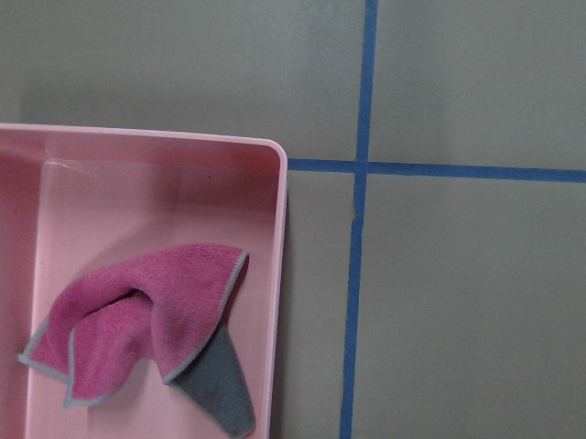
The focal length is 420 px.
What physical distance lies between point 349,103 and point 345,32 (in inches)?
2.44

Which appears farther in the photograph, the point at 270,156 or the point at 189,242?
the point at 189,242

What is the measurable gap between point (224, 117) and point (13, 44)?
211 mm

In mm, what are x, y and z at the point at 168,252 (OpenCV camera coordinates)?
(-101, 28, 340)

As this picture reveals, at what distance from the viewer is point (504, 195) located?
1.176ft

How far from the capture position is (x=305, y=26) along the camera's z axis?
369mm

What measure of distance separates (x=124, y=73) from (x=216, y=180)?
12.9 cm

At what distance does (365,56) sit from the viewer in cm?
36.6

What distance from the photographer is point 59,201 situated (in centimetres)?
38.3

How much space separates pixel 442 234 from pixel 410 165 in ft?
0.215

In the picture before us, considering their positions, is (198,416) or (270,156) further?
(198,416)

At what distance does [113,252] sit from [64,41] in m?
0.198

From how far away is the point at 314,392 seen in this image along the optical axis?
37.1cm

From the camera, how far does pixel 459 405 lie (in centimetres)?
36.2

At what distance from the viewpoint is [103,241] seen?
380mm

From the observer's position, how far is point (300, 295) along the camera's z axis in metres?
0.371

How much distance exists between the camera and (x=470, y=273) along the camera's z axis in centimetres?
36.1

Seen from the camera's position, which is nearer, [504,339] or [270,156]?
[270,156]

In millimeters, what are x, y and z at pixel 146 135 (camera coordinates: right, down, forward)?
(-97, -54, 279)

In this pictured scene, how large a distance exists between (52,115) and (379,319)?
0.346 metres

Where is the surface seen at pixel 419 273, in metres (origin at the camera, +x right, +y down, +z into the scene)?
(0.108, 0.047, 0.364)
